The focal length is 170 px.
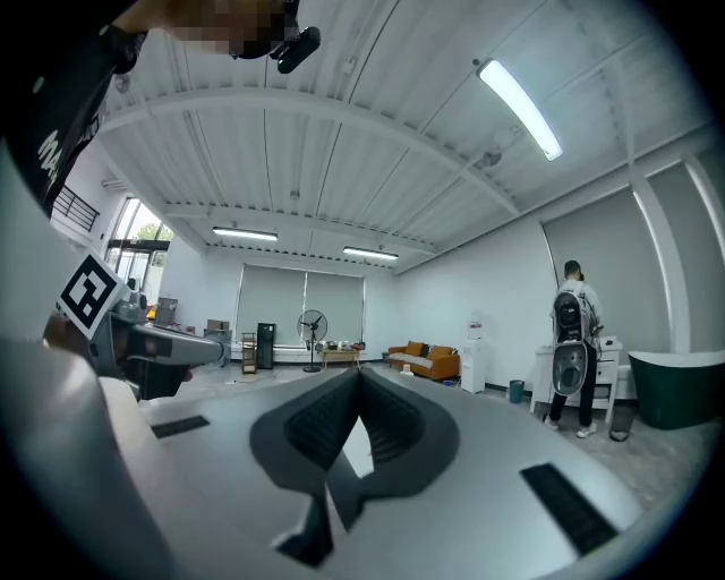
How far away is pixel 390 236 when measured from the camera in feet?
10.340

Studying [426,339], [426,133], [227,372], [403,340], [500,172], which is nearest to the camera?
[426,133]

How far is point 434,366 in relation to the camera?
9.169 ft

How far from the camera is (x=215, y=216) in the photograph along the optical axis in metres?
2.133

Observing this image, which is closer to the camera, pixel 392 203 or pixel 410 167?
pixel 410 167

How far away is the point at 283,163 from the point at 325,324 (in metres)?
3.073

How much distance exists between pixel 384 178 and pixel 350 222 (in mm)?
1117

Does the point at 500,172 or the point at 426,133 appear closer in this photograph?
the point at 426,133

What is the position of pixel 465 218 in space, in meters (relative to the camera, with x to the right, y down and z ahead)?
(1.708, -1.173, 2.506)

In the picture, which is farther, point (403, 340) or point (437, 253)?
point (403, 340)

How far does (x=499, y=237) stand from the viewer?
93.39 inches

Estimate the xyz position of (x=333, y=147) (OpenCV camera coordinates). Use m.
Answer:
(-0.302, -1.427, 1.440)

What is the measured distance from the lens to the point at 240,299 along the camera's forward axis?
380.0 cm

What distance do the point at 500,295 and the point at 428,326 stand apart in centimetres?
180.5

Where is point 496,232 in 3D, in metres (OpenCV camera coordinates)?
(2.276, -0.940, 2.406)

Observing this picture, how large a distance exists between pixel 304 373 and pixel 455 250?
407.7 centimetres

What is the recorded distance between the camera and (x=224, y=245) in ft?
11.651

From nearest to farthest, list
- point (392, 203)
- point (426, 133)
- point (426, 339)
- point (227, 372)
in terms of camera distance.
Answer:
point (426, 133)
point (392, 203)
point (227, 372)
point (426, 339)

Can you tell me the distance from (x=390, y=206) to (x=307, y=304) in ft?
10.433

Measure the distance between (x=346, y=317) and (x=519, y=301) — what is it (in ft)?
12.797

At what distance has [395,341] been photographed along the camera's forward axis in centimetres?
488.9

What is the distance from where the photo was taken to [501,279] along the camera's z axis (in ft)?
7.670

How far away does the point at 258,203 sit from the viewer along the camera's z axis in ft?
7.297
